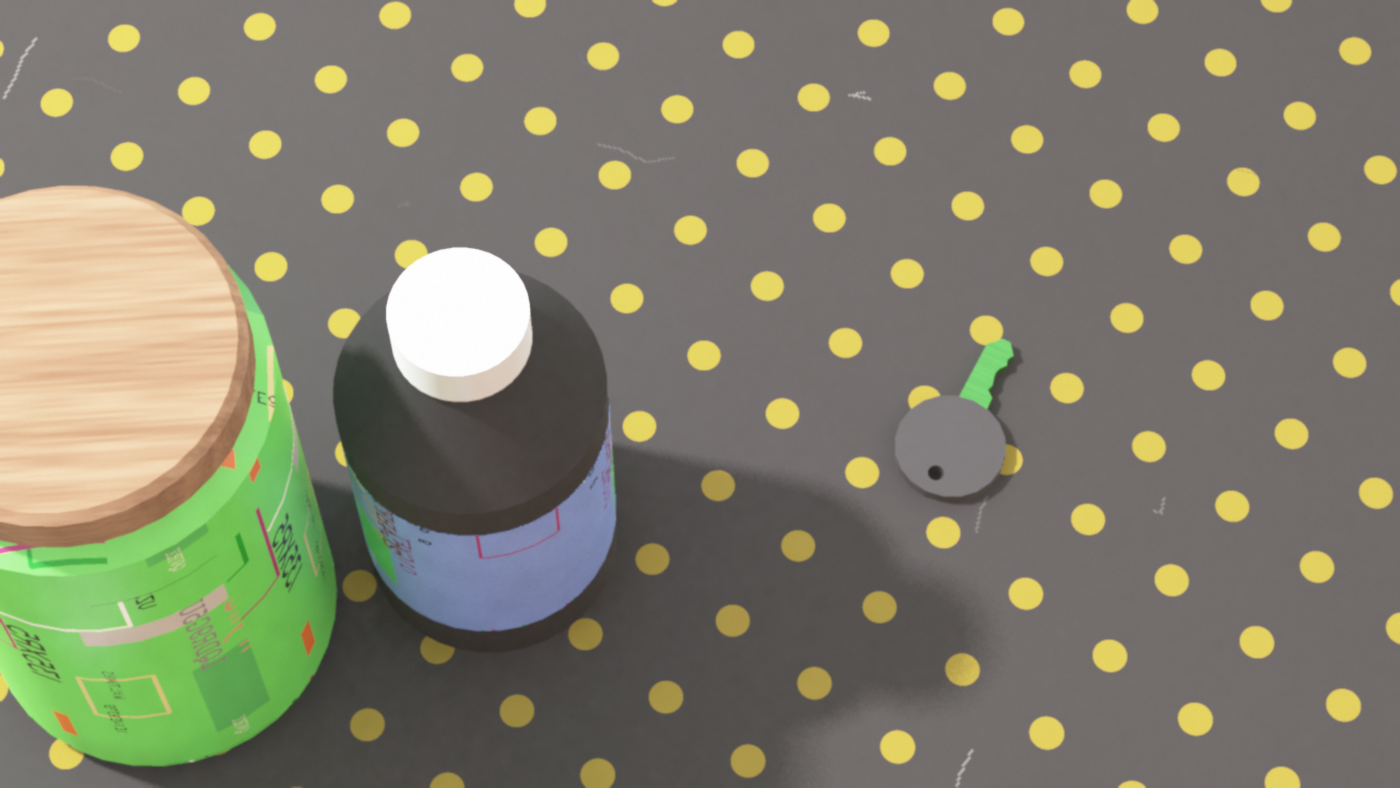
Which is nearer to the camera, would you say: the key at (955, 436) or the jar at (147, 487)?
The jar.
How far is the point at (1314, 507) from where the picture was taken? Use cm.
79.9cm.
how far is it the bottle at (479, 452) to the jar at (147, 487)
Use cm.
8.3cm.
